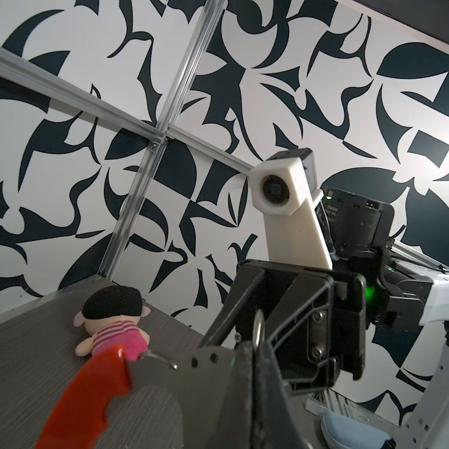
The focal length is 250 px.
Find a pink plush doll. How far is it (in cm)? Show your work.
Position in the image: (114, 309)
Endpoints: (73, 321), (137, 323)
Apparent span = sqrt((137 - 73)**2 + (323 - 321)**2) = 64 px
Real span ~ 12.7 cm
Distance = focal length * real span / apparent span = 250 * 12.7 / 64 = 49.6 cm
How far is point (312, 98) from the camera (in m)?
0.698
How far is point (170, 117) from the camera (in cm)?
72.0
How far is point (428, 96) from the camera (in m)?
0.670
